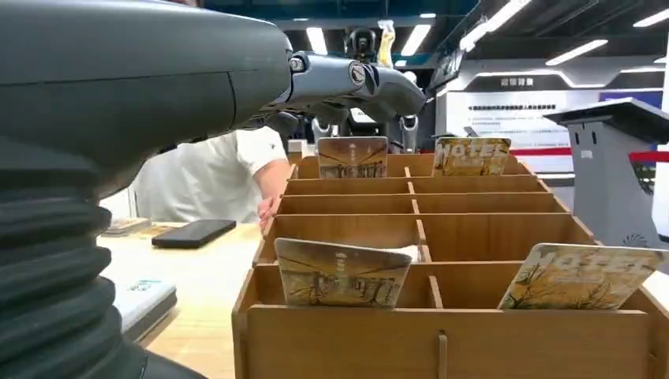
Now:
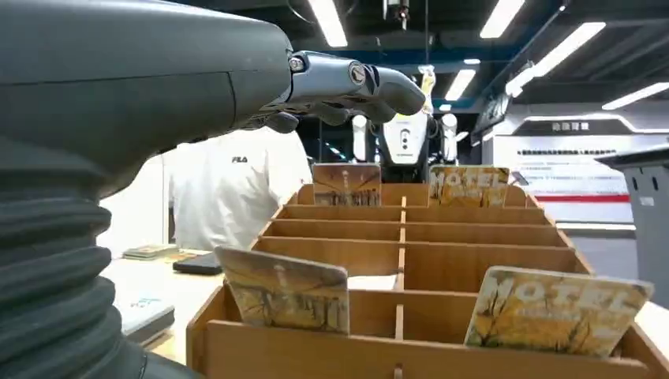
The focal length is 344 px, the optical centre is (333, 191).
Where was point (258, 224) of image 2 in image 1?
[229, 193]
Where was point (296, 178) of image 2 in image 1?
[265, 142]
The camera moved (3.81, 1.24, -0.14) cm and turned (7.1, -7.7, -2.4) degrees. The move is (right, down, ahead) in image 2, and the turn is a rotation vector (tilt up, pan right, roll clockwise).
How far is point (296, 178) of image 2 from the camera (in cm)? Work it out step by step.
Match in image 1: (265, 142)
Lens distortion: small
Corrected for the turn = (265, 142) rotated by (-7.1, 7.7, 2.4) degrees = (314, 184)
Shift in x = 314 − 296 = 18 px
Pixels from centre = 314 − 333 = -19 px
Depth = (focal length × move right − pixels from centre × move ahead) ÷ shift = (344 × 3.81 − (-19) × (-0.14)) ÷ 18 = (1310.64 − 2.66) ÷ 18 = 1307.98 ÷ 18 = 72.7 cm
